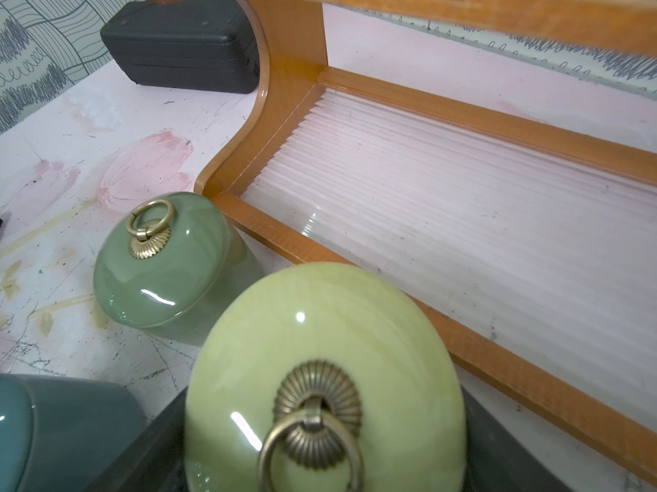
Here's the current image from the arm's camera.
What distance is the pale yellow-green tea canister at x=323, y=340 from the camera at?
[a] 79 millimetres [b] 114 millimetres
[a] 79 millimetres
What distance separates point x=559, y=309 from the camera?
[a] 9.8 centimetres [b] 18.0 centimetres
[b] 18.0 centimetres
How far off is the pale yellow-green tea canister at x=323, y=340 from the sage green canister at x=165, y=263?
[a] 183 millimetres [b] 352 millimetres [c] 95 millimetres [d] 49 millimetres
[c] 95 millimetres
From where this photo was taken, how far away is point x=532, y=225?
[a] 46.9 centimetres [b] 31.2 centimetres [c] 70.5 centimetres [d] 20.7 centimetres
[d] 20.7 centimetres
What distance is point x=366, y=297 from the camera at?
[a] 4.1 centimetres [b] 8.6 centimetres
[b] 8.6 centimetres
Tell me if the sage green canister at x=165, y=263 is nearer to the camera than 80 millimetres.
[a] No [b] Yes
[a] No
